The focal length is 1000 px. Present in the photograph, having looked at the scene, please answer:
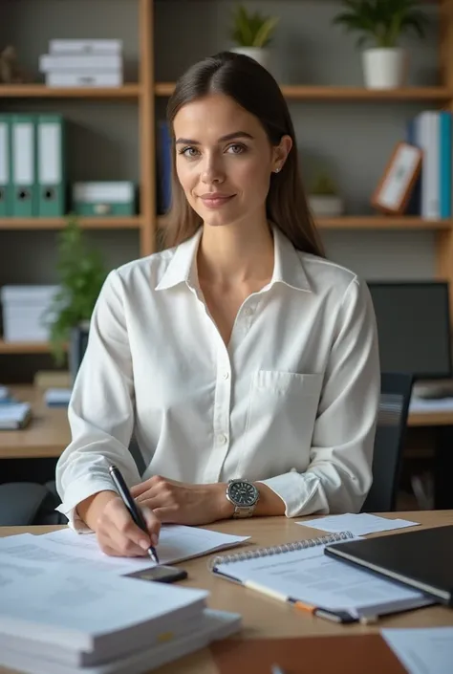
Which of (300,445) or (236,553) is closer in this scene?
(236,553)

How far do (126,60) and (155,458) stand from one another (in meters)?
2.28

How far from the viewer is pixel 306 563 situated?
123 cm

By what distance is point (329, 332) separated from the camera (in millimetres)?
1807

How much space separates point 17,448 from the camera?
7.72ft

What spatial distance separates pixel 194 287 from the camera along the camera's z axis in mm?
1843

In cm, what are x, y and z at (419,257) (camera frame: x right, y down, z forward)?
(74, -30, 384)

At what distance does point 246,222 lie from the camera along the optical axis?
1882 mm

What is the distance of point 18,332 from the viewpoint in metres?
3.48

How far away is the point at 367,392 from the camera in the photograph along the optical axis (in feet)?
5.79

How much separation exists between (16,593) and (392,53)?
9.40 ft

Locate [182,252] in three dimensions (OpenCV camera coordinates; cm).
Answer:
(-8, -16, 190)

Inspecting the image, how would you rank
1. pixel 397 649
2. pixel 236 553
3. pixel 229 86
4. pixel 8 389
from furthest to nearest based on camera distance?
pixel 8 389 > pixel 229 86 > pixel 236 553 > pixel 397 649

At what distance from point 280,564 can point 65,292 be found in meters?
2.10

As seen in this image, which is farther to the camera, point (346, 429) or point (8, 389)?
point (8, 389)

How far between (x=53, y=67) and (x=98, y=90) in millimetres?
172

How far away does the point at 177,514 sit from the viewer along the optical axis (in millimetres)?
1473

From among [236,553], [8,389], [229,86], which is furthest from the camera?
[8,389]

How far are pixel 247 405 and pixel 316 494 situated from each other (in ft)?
0.79

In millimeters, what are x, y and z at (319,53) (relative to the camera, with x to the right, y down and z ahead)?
(346, -1053, 3715)

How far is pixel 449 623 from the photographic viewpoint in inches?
42.0

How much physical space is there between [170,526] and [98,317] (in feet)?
1.62

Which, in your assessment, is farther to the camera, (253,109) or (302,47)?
(302,47)
